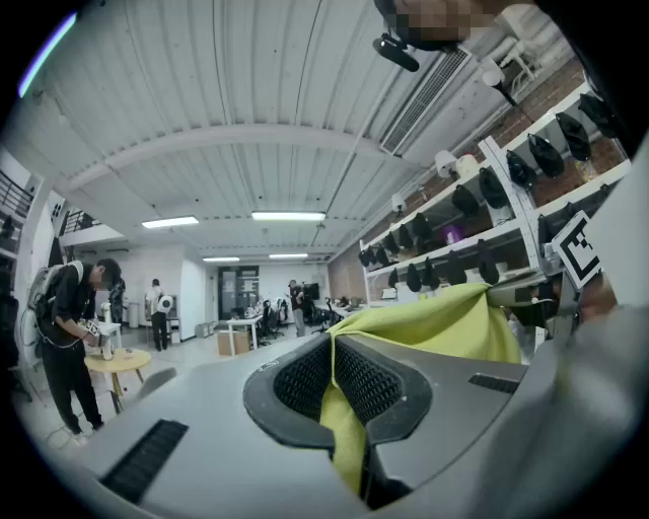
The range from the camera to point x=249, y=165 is 1.7 m.
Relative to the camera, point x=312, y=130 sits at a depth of 1.3 m.
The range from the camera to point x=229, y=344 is 2.6 m.
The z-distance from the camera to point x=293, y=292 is 3.9 m.
